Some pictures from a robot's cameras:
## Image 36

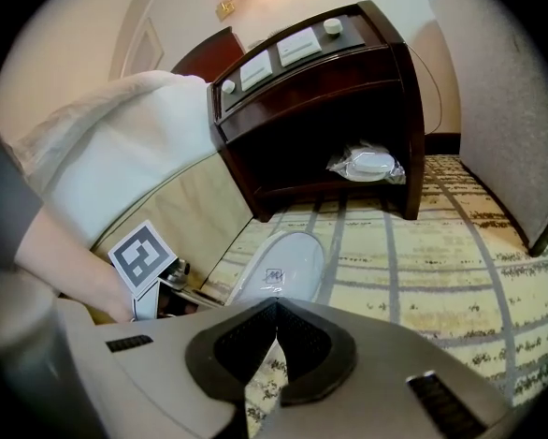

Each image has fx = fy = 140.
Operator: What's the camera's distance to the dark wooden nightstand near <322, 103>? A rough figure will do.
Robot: around 232 mm
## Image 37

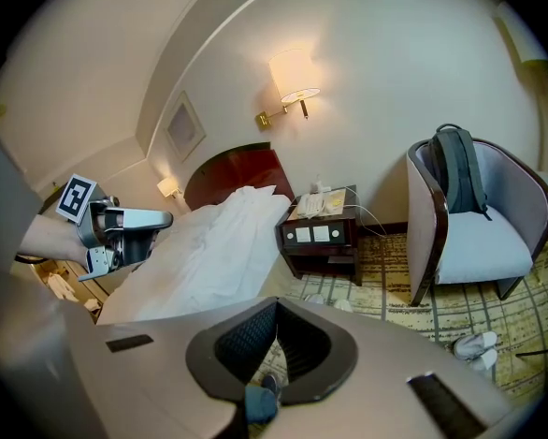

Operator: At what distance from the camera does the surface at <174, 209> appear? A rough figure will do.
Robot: around 2710 mm
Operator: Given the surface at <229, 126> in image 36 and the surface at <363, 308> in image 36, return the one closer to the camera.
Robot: the surface at <363, 308> in image 36
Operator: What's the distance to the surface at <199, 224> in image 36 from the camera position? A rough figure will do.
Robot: around 383 mm
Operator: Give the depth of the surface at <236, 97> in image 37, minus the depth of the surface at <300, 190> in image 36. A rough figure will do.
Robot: 574 mm
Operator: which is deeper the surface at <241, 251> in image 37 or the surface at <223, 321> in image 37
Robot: the surface at <241, 251> in image 37
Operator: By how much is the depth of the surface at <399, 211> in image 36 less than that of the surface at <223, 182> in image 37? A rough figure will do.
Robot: 1279 mm
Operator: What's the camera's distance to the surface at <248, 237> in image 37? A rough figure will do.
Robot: around 796 mm
